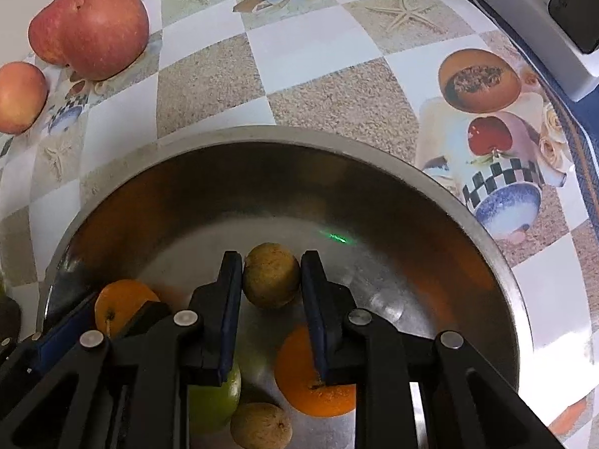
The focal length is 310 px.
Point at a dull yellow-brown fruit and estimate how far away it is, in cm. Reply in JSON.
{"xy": [273, 267], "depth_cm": 11.3}
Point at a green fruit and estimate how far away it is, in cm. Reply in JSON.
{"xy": [212, 405], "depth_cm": 9.4}
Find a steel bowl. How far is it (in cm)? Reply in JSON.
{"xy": [387, 231], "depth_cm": 11.2}
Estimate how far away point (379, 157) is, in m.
0.103
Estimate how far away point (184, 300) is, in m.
0.136
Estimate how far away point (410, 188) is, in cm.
9.8
